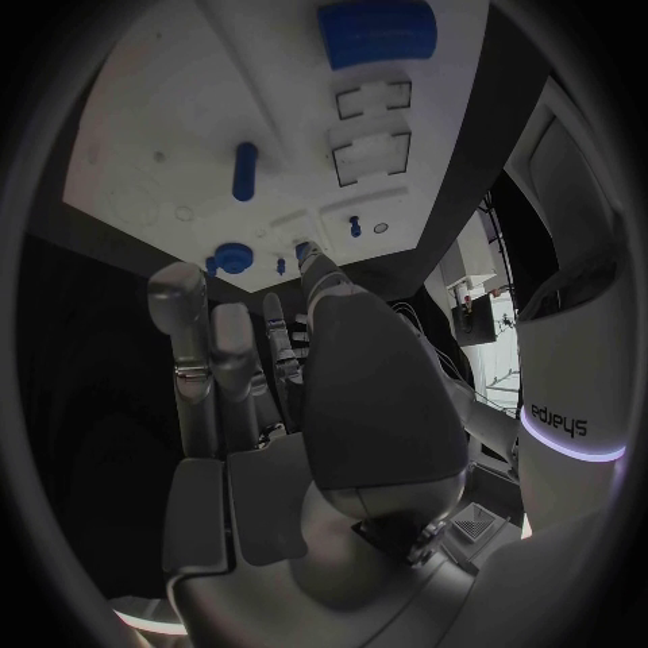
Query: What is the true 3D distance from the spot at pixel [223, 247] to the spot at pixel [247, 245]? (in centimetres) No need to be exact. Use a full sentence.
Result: Measured in 3D, the distance from the spot at pixel [223, 247] to the spot at pixel [247, 245] is 4 cm.
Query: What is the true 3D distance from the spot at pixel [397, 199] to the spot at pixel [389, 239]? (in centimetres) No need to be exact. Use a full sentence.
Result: Measured in 3D, the distance from the spot at pixel [397, 199] to the spot at pixel [389, 239] is 9 cm.
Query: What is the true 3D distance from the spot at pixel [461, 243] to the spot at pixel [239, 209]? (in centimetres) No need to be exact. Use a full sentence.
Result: Measured in 3D, the distance from the spot at pixel [461, 243] to the spot at pixel [239, 209] is 187 cm.
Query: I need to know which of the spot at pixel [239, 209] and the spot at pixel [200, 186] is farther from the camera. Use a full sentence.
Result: Of the pair the spot at pixel [239, 209] and the spot at pixel [200, 186], the one farther out is the spot at pixel [239, 209].
